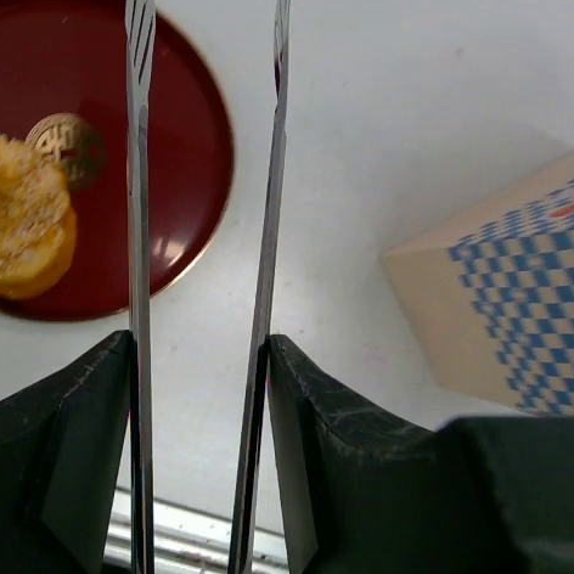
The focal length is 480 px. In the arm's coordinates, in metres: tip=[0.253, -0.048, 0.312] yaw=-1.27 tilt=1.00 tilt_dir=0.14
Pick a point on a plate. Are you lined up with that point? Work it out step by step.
Plate: pixel (27, 67)
Where the gripper would land if it went straight down: (137, 338)
Offset right in the picture: about -0.103 m
Offset up in the picture: about 0.238 m
Picture right, in the arm's axes = (cos(yaw), sin(yaw)) = (cos(-1.27), sin(-1.27)) = (0.296, -0.955)
Picture up, in the arm's axes = (-sin(yaw), cos(yaw)) = (0.955, 0.296)
Move = offset right * picture right + offset up * picture up = -0.103 * (0.296, -0.955) + 0.238 * (0.955, 0.296) = (0.197, 0.169) m
Goal = tip + move = (0.253, -0.048) + (0.197, 0.169) = (0.450, 0.121) m
Distance to move = sqrt(0.197^2 + 0.169^2) = 0.260 m
Lined up (within 0.02 m)? 0.260 >= 0.02, so no
